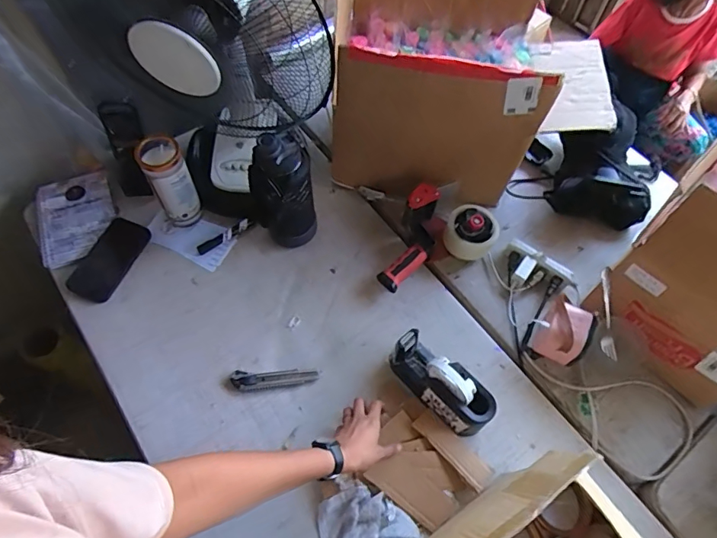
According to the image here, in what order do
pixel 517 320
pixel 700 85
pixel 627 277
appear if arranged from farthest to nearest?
pixel 700 85 → pixel 517 320 → pixel 627 277

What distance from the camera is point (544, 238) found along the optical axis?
1009mm

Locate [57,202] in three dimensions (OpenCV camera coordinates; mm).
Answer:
(-646, -143, 1004)

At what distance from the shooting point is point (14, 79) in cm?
83.2

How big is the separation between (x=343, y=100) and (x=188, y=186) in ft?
1.101

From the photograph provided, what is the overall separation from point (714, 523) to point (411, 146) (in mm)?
836

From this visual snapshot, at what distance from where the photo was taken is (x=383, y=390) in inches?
31.40

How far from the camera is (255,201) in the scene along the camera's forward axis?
0.961 m

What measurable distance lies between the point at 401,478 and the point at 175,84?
0.703 metres

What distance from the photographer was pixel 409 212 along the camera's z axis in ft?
3.188

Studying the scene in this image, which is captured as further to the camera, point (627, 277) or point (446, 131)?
point (446, 131)

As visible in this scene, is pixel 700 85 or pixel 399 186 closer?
pixel 399 186

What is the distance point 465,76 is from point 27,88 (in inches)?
30.65

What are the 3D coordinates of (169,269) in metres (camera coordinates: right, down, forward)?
(-0.380, 0.001, 0.937)

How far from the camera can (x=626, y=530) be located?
0.498 metres

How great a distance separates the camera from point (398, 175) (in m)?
1.057

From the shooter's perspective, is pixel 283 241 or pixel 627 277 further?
pixel 283 241

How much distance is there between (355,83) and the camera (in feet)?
2.702

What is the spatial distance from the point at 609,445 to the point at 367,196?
25.67 inches

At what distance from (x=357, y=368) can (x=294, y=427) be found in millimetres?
147

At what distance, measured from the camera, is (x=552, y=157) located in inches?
43.56

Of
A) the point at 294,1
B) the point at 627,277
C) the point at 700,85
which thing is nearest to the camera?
the point at 627,277

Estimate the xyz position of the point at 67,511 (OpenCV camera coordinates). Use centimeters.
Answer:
(-17.6, 14.7, 28.1)
